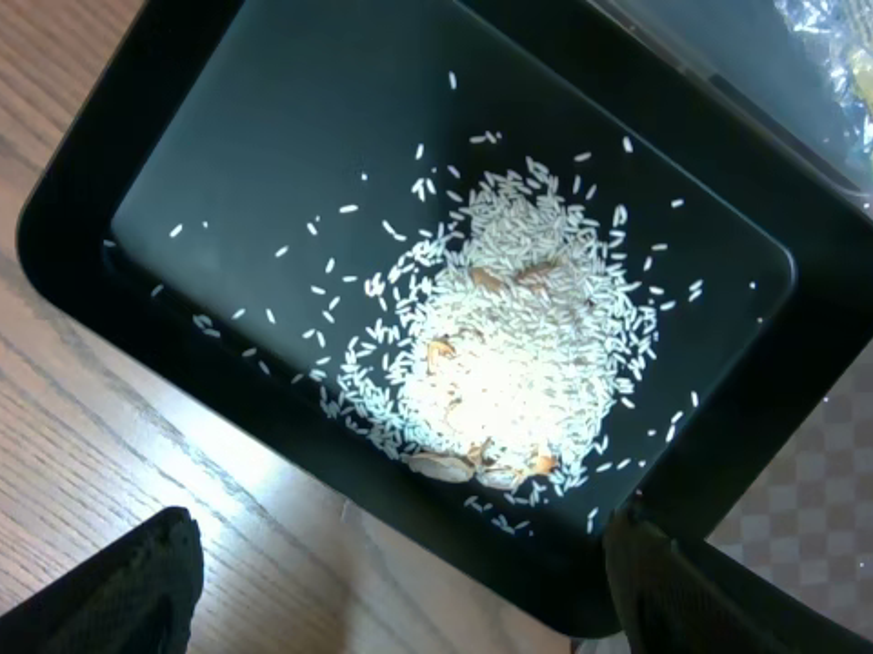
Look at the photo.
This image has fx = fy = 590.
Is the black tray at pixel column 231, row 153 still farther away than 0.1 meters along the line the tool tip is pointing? yes
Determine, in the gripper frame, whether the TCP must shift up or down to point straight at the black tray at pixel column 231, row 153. Move up.
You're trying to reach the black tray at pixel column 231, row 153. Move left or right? The answer is left.
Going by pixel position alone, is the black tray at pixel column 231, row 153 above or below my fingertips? In the shot, the black tray at pixel column 231, row 153 is above the fingertips.
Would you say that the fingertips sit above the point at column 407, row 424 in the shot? No.
